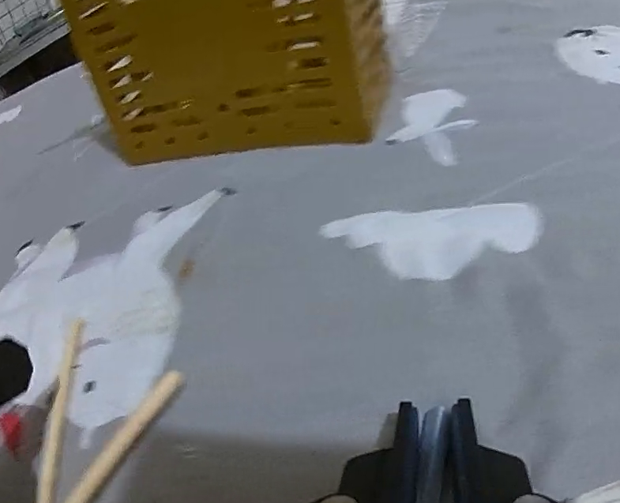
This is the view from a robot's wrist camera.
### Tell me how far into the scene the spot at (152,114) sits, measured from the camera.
The spot at (152,114) sits about 24.8 cm away.

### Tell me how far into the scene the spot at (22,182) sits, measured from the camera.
The spot at (22,182) sits about 31.9 cm away.

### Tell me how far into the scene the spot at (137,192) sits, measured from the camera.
The spot at (137,192) sits about 25.2 cm away.

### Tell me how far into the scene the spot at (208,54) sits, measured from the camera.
The spot at (208,54) sits about 21.4 cm away.

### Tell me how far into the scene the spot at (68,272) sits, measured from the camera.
The spot at (68,272) sits about 22.2 cm away.

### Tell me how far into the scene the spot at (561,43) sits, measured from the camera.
The spot at (561,43) sits about 25.7 cm away.

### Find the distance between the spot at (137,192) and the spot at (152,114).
About 4.1 cm.

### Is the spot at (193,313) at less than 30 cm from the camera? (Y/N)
Y.

